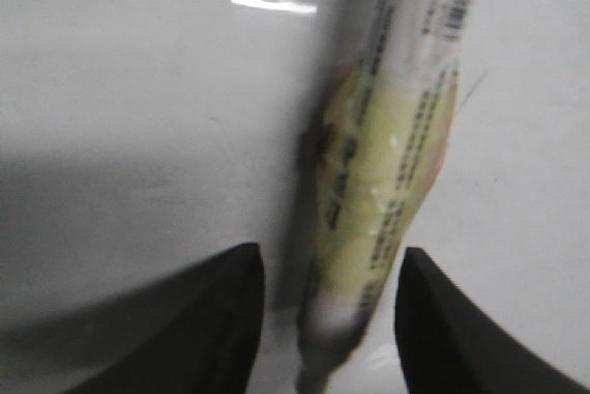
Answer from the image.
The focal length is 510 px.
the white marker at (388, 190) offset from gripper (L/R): right by 1 cm
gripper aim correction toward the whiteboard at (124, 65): left by 4 cm, up by 5 cm
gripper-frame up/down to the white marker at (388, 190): up by 3 cm
